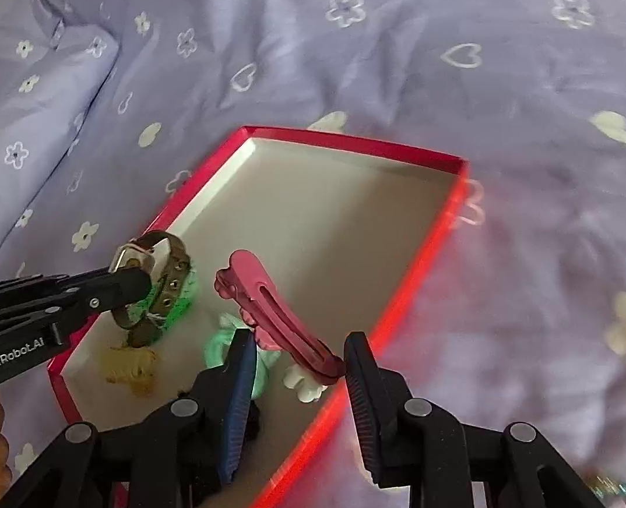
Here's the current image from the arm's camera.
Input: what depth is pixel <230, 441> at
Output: It's roughly 7.1cm from the lens.
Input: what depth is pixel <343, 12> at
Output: It's roughly 32.4cm from the lens.
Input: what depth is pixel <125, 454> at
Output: It's roughly 6.1cm from the lens.
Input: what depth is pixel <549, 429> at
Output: It's roughly 12.5cm from the lens.
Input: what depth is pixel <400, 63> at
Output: It's roughly 29.2cm from the lens.
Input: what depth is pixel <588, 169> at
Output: It's roughly 17.7cm from the lens.
